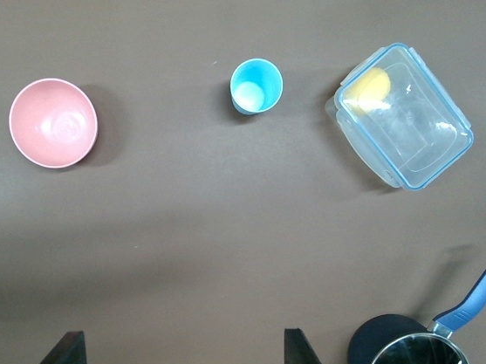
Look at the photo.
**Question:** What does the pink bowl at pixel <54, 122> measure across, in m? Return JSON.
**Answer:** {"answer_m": 0.132}

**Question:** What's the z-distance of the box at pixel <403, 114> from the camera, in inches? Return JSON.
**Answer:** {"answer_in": 20.9}

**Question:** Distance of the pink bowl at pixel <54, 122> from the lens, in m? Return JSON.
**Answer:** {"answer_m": 0.554}

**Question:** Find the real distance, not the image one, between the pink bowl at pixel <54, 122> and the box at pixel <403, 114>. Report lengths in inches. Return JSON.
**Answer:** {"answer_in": 22.2}

